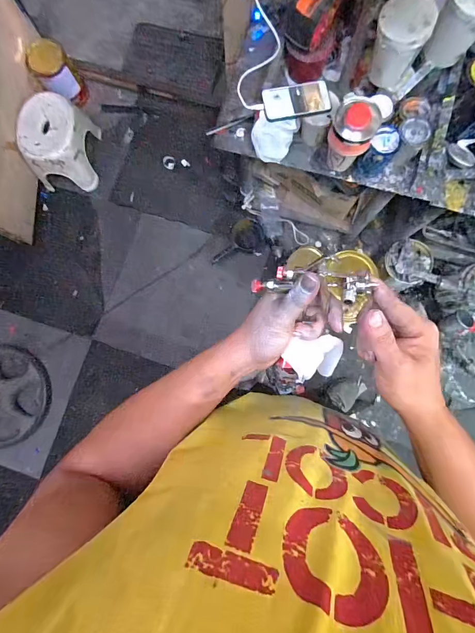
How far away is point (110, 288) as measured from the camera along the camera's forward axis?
1.461 metres

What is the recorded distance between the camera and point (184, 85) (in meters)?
1.493

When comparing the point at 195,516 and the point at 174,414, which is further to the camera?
the point at 174,414

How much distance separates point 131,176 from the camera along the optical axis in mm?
1589

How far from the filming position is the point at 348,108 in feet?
2.346

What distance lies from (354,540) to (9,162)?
1723 mm

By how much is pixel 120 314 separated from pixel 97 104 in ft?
3.580

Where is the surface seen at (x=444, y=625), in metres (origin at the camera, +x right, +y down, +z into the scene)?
(0.113, 0.169, 0.179)

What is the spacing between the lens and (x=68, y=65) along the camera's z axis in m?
1.446

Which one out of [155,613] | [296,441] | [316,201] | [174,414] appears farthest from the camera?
[316,201]

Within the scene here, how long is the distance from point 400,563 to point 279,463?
10.2 cm

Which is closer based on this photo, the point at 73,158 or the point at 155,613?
the point at 155,613

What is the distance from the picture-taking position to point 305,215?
51.28 inches

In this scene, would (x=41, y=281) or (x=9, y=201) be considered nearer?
(x=9, y=201)

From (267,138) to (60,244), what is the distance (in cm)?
121.8

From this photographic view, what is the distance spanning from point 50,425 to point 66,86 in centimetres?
148.5

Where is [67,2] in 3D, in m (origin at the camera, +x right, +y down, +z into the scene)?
(-0.828, -1.532, 1.602)

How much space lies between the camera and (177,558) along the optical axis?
0.609 ft

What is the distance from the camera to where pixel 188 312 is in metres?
1.522

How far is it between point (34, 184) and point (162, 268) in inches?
26.73

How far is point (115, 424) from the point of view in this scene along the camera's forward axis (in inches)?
14.36

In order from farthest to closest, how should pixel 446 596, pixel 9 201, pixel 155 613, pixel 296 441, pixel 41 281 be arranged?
pixel 41 281 → pixel 9 201 → pixel 296 441 → pixel 446 596 → pixel 155 613

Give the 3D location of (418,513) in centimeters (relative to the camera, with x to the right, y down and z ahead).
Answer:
(14.1, 15.4, 25.6)
